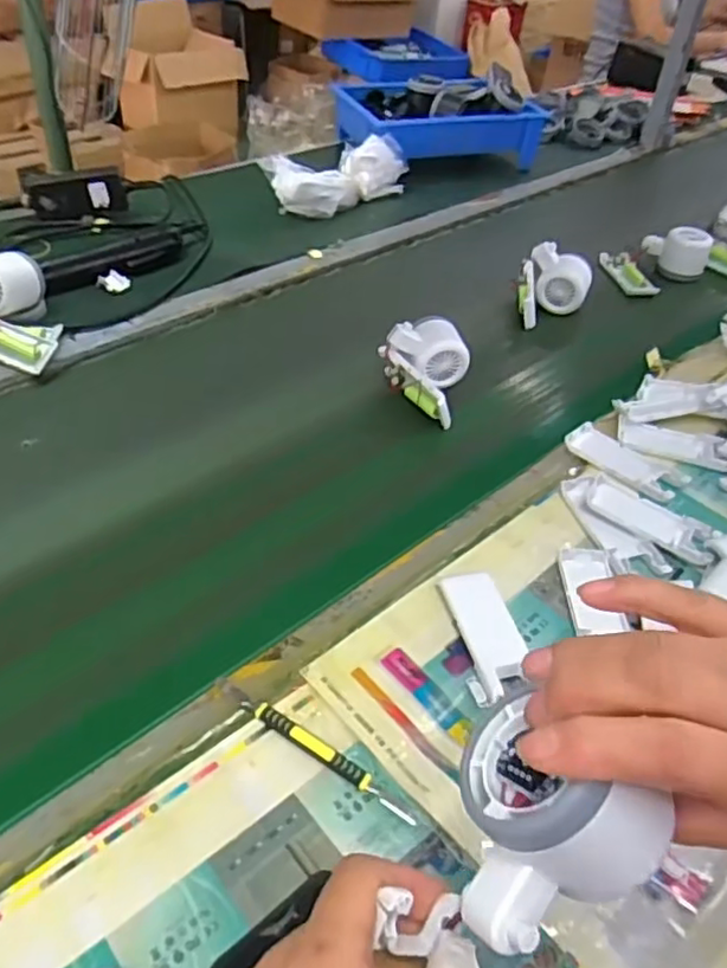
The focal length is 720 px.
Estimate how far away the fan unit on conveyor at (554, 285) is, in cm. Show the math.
Edges: (535, 246), (535, 326)
True span across the line of sight: about 9.5 cm
Apparent span = 326 - 246 = 80 px
Depth = focal length * true span / apparent span = 720 * 9.5 / 80 = 85.5 cm
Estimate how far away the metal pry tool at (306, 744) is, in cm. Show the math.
Edges: (218, 686), (414, 818)
True span across the line of sight: about 14.2 cm
Apparent span = sqrt((414 - 218)^2 + (818 - 686)^2) = 236 px
Depth = focal length * true span / apparent span = 720 * 14.2 / 236 = 43.3 cm
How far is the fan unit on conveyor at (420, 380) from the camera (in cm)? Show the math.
Edges: (377, 350), (451, 414)
True span across the line of sight: about 9.6 cm
Apparent span = sqrt((451 - 377)^2 + (414 - 350)^2) = 98 px
Depth = focal length * true span / apparent span = 720 * 9.6 / 98 = 70.5 cm
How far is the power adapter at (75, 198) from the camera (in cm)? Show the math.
Edges: (26, 198), (126, 193)
True span across the line of sight: about 13.2 cm
Apparent span = sqrt((126 - 26)^2 + (198 - 193)^2) = 100 px
Depth = focal length * true span / apparent span = 720 * 13.2 / 100 = 95.0 cm
